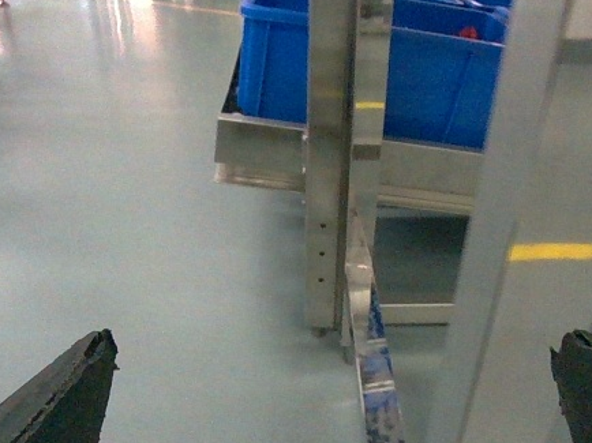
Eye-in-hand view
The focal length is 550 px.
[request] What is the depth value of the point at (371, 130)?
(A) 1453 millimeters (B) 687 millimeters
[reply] B
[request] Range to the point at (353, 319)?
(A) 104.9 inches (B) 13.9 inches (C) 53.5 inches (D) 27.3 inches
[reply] D
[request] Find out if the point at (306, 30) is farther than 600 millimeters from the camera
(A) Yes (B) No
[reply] A
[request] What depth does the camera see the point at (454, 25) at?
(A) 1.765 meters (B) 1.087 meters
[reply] B
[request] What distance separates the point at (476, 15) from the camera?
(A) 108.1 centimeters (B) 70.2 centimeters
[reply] A
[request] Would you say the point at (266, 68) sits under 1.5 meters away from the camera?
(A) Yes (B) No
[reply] A
